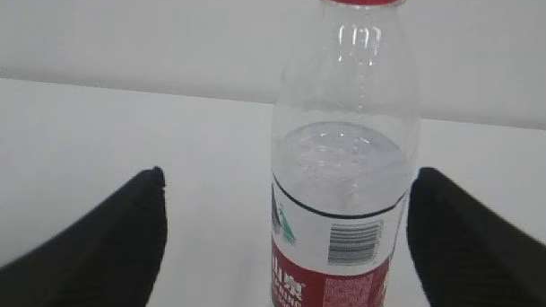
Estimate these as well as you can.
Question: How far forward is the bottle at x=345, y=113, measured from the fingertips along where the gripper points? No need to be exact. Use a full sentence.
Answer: Projected onto the approach axis, the distance from the fingertips to the bottle at x=345, y=113 comes to 5 centimeters.

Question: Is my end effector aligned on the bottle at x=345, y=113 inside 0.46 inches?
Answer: Nope.

